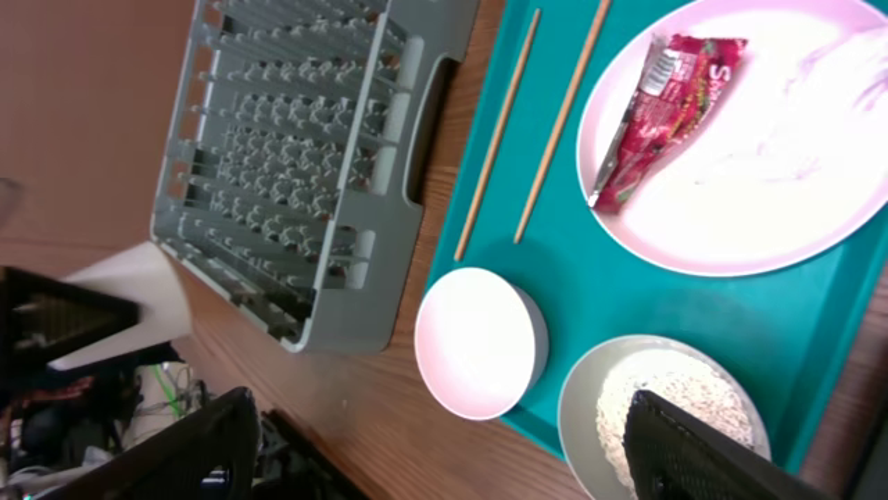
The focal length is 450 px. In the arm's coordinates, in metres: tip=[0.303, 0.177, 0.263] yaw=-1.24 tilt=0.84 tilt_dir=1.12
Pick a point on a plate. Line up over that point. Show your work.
Plate: pixel (704, 228)
Spot straight below the gripper: (681, 343)
Gap right in the picture ≈ 0.015 m
Gap up in the picture ≈ 0.075 m
Picture right, in the arm's axes = (cos(yaw), sin(yaw)) = (cos(-1.24), sin(-1.24)) = (0.325, -0.946)
Picture up, in the arm's axes = (-sin(yaw), cos(yaw)) = (0.946, 0.325)
Move = gap right × picture right + gap up × picture up = 0.015 × (0.325, -0.946) + 0.075 × (0.946, 0.325) = (0.076, 0.010) m
Goal = tip + move = (0.303, 0.177) + (0.076, 0.010) = (0.379, 0.187) m
Distance to move = √(0.076² + 0.010²) = 0.077 m
Lined up before the move (within 0.02 m)? 0.077 ≥ 0.02, so no
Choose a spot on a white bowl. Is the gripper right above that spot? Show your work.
White bowl: pixel (482, 335)
Spot straight below the gripper: (681, 343)
Gap right in the picture ≈ -0.155 m
Gap up in the picture ≈ -0.002 m
Picture right, in the arm's axes = (cos(yaw), sin(yaw)) = (cos(-1.24), sin(-1.24)) = (0.325, -0.946)
Picture up, in the arm's axes = (-sin(yaw), cos(yaw)) = (0.946, 0.325)
Move = gap right × picture right + gap up × picture up = -0.155 × (0.325, -0.946) + (-0.002) × (0.946, 0.325) = (-0.052, 0.146) m
Goal = tip + move = (0.303, 0.177) + (-0.052, 0.146) = (0.251, 0.323) m
Distance to move = √((-0.052)² + 0.146²) = 0.155 m
Lined up (within 0.02 m)? 0.155 ≥ 0.02, so no
